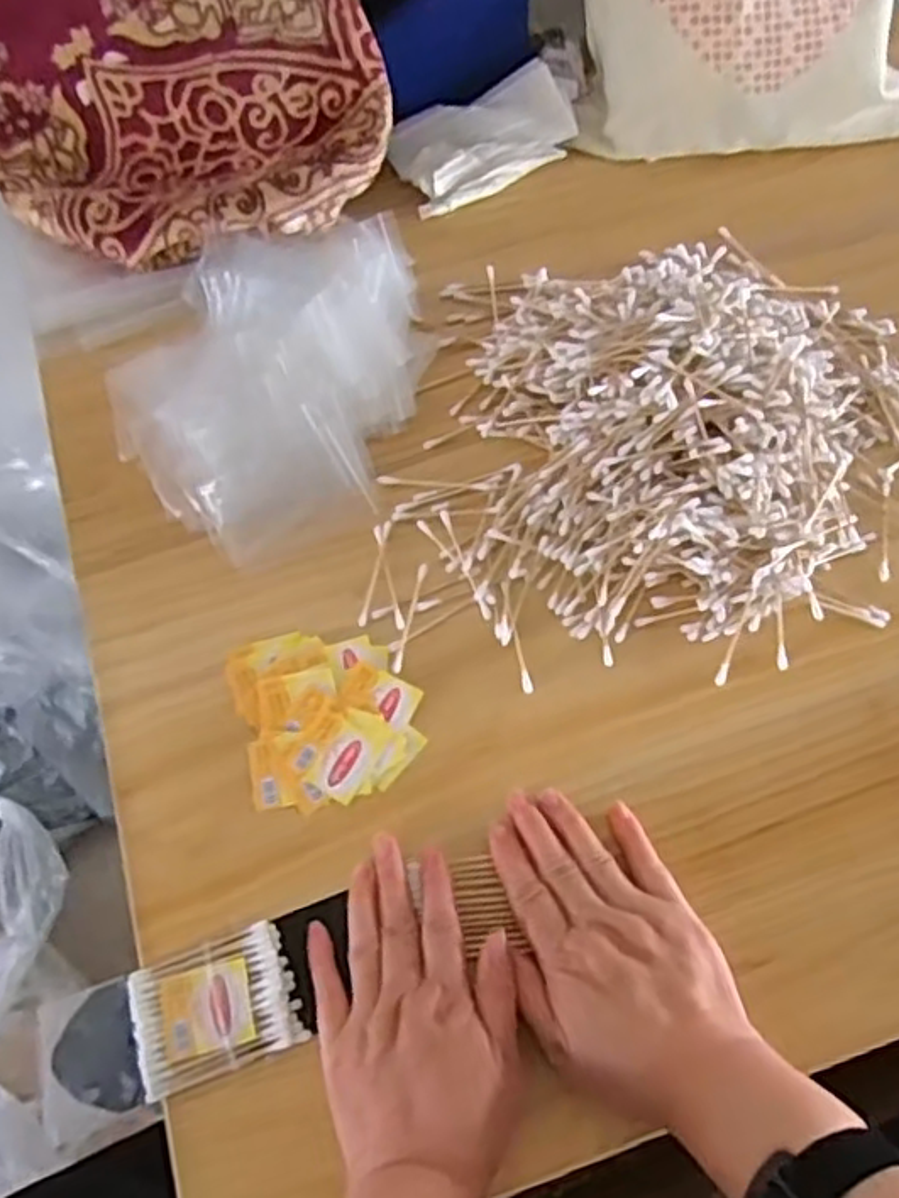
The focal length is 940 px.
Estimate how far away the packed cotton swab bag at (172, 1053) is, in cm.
46.9
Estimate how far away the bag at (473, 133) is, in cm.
72.6
